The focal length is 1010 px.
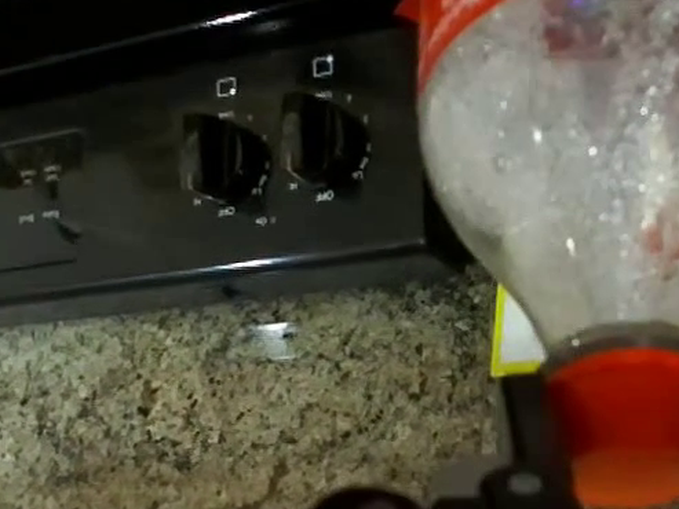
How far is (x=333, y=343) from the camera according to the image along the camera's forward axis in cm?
68.3

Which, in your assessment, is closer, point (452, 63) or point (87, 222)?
point (452, 63)

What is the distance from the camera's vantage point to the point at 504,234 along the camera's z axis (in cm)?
18.0

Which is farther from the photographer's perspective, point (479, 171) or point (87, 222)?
point (87, 222)

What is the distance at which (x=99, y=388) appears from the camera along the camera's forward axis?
2.539ft

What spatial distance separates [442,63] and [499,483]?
9.0 centimetres

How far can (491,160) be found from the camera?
18.0 cm

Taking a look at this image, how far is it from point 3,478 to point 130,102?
0.301 meters

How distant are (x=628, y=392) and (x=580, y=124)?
4.7 centimetres

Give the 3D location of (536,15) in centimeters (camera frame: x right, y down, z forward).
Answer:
(3.4, -4.1, 17.7)

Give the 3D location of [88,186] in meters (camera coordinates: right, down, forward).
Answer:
(-0.168, -0.045, 0.720)

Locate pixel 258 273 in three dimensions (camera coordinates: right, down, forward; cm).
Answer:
(-4.9, 1.2, 63.8)

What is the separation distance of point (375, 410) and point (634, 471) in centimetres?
49.1

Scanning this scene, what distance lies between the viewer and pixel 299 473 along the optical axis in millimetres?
653

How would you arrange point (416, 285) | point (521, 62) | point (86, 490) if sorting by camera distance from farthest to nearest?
point (86, 490)
point (416, 285)
point (521, 62)

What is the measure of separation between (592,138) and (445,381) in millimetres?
469

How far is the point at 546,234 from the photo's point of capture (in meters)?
0.173

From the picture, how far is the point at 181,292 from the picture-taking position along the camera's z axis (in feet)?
2.237

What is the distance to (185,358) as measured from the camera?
74.5cm

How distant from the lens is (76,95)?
74.0 centimetres

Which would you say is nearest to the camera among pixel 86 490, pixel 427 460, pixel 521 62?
pixel 521 62

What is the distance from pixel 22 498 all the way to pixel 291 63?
0.378 metres
